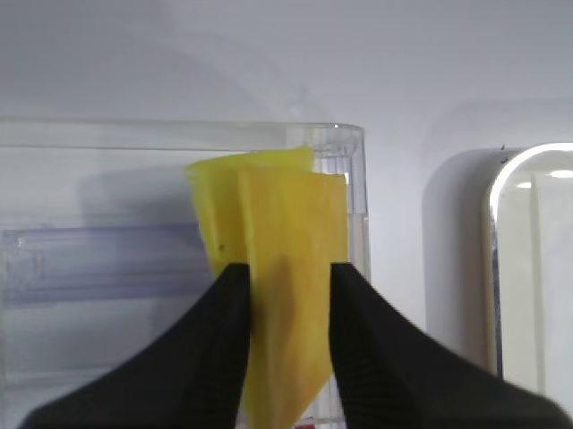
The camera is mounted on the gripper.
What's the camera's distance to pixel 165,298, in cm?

approx. 21.0 centimeters

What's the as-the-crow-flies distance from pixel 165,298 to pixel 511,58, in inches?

approx. 7.9 inches

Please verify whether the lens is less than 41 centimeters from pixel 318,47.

yes

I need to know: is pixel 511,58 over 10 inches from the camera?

no

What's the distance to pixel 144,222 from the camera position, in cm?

approx. 20.9 centimeters

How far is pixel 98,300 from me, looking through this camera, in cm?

approx. 20.9 centimeters

